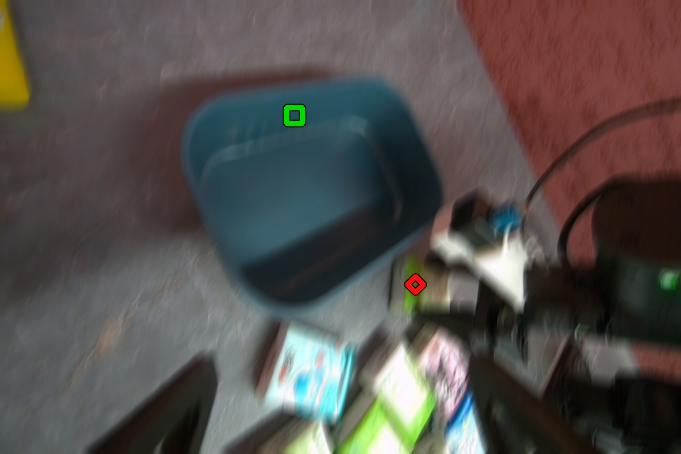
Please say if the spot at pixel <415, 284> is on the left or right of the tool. right
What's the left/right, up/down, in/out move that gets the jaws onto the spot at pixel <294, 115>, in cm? left: 4.8 cm, then up: 5.1 cm, then forward: 21.9 cm
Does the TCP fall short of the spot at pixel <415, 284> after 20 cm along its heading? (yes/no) no
